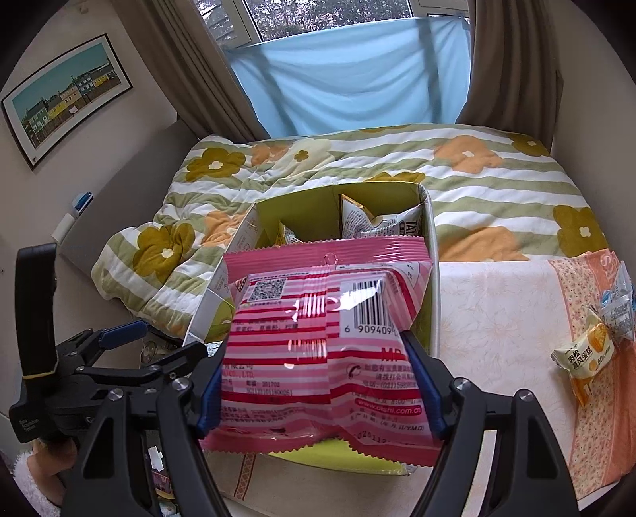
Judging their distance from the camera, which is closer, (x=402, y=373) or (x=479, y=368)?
(x=402, y=373)

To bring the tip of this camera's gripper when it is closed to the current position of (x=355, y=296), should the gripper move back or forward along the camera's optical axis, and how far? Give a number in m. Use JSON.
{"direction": "back", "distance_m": 0.037}

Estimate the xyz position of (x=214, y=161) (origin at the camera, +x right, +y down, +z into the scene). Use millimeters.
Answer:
(-524, -557, 1072)

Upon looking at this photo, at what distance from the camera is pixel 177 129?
3.730 ft

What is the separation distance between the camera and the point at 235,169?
1.029 m

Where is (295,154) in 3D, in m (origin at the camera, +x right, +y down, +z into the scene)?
(-0.100, -0.522, 1.005)

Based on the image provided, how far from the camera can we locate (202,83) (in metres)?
0.959

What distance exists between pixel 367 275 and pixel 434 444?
7.2cm

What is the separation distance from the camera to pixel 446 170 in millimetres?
737

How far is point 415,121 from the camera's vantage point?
116.2cm

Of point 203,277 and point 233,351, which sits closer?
point 233,351

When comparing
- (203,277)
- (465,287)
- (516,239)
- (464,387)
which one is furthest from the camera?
(203,277)

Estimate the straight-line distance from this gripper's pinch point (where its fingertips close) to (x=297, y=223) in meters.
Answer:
0.265

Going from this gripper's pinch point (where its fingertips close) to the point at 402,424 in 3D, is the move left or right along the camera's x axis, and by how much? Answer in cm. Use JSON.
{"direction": "right", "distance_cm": 2.9}

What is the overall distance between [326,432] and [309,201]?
0.309 m

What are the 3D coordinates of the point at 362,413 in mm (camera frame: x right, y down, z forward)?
(16, 52, 77)

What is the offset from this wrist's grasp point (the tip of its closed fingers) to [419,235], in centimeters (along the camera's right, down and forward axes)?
(11.7, -7.8, 13.8)

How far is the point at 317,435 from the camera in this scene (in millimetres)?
83

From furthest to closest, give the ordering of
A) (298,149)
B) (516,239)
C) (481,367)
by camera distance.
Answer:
(298,149)
(516,239)
(481,367)

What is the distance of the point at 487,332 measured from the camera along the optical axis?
0.866ft

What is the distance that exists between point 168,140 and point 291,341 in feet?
5.083

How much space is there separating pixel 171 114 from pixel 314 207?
58.26 inches

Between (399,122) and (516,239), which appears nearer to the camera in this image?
(516,239)

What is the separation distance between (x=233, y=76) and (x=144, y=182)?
0.777m

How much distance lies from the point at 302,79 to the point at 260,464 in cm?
160.1

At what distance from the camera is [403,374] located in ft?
0.249

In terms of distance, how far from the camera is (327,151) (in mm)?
978
